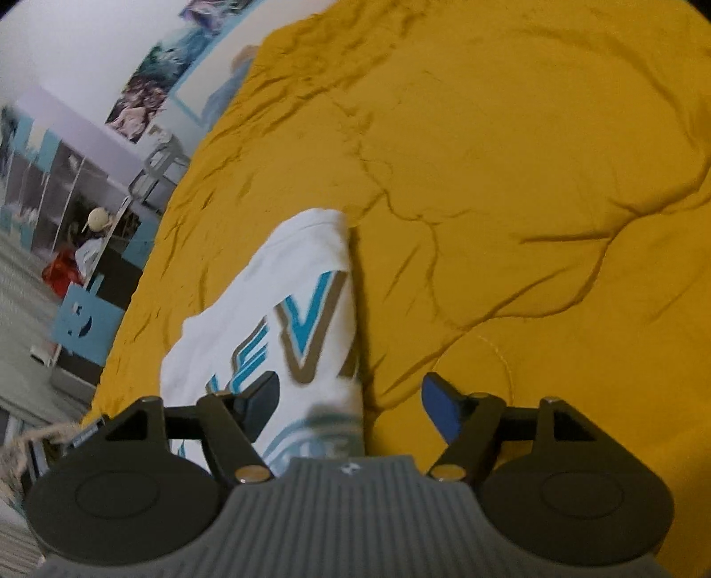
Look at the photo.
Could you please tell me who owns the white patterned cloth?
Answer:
I'm sorry, but the photo can't show who owns it.
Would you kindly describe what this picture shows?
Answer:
A dark two-fingered gripper is held over a wrinkled yellow bedspread with a bunched white cloth bearing blue and brown markings on it, while shelves and other furniture appear in the background of the tilted view.
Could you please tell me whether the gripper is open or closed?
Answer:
The gripper is open, with a clear gap between its two dark fingers.
Can you tell how far the spot seen at (x=89, y=320) is from the camera?
Answer:
59.3 inches from the camera.
